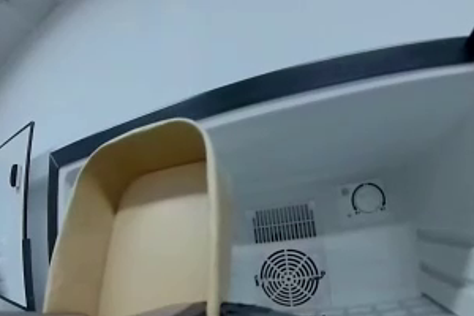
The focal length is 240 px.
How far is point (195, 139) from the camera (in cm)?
14.4
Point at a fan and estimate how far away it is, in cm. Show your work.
Position in the image: (291, 280)
Edge pixels: (268, 255), (311, 298)
Apparent span = √((311 - 268)² + (298 - 255)²) = 61 px
Real span ≈ 8.5 cm
Depth = focal length · real span / apparent span = 240 · 8.5 / 61 = 33.4 cm
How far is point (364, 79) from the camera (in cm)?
12.3
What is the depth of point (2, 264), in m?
1.004
